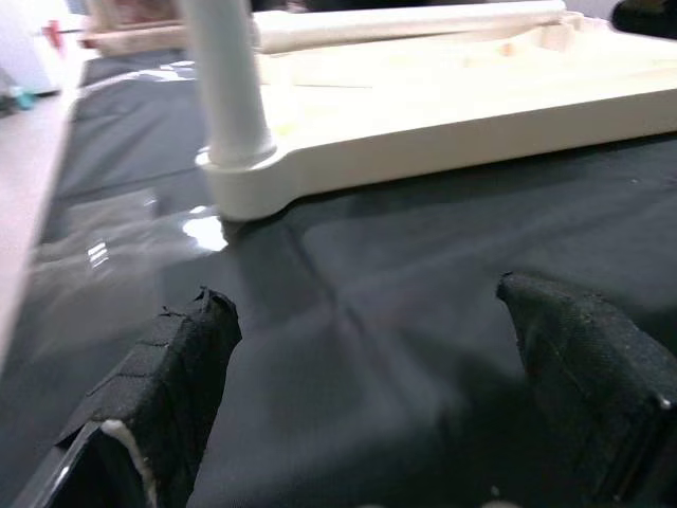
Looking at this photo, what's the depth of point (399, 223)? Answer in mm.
That's 246 millimeters.
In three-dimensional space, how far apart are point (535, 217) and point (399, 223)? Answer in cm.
7.8 centimeters or so.
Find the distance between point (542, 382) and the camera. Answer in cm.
Approximately 8.5 centimeters.
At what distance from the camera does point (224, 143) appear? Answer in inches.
About 9.0 inches.
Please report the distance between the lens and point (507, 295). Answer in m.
The camera is 0.103 meters from point (507, 295).
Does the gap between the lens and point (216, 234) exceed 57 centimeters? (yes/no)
No.
